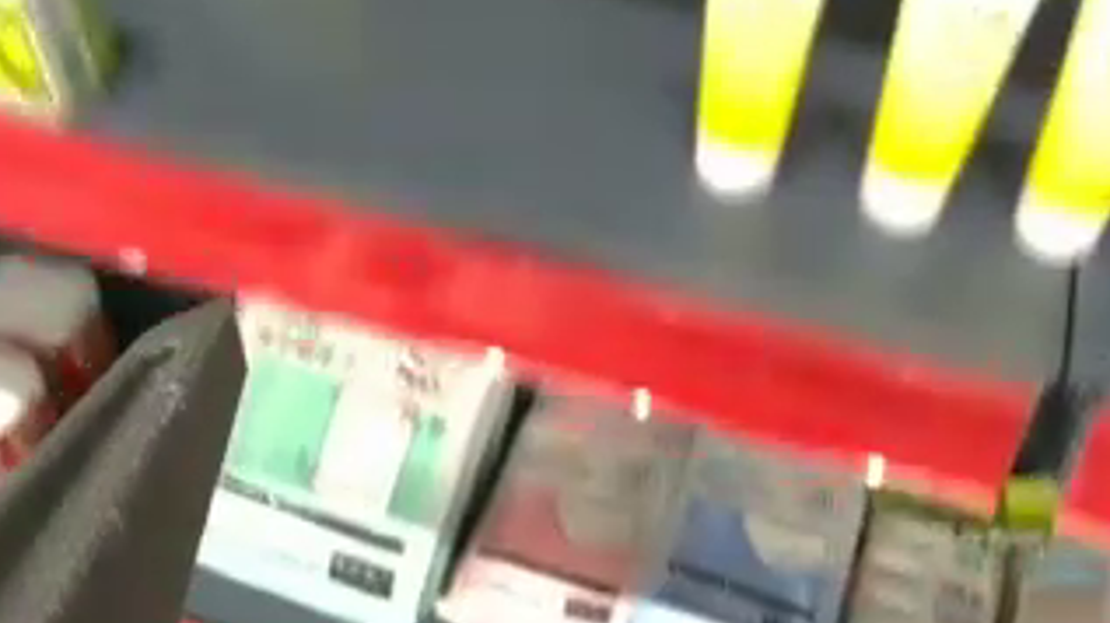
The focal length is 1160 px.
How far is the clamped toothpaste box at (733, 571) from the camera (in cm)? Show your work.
Actual size ~ 10.8 cm
Opposite edges: (670, 550), (839, 607)
Size in pixels = sqrt((839 - 670)**2 + (607 - 550)**2) = 178 px
Depth = focal length * actual size / size in pixels = 1160 * 10.8 / 178 = 70.4 cm
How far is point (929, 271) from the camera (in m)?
0.360
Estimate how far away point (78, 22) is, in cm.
38.4
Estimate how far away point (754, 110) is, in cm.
35.6
